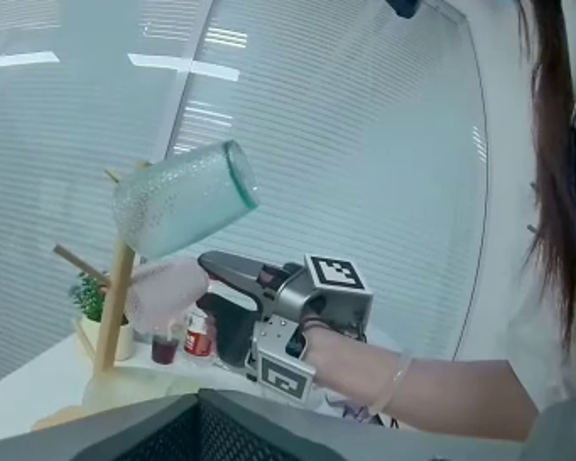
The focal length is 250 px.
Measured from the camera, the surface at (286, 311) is 0.236 m away.
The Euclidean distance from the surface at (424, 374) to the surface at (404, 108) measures 0.849 m.
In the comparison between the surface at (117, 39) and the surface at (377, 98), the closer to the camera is the surface at (117, 39).
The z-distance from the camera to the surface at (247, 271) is 0.265 m.
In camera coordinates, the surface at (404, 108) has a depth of 0.837 m.
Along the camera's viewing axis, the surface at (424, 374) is 0.225 m out.
